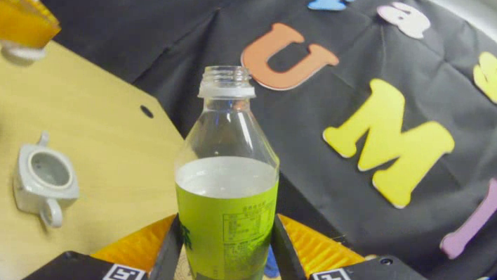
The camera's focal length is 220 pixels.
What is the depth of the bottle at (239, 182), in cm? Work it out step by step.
Real span ≈ 5.4 cm
Endpoints: (175, 182), (277, 182)
Span in pixels = 277 - 175 = 102 px
Depth = focal length × real span / span in pixels = 220 × 5.4 / 102 = 11.6 cm
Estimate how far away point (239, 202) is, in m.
0.101
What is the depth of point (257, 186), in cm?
10.6
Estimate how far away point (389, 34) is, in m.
0.690
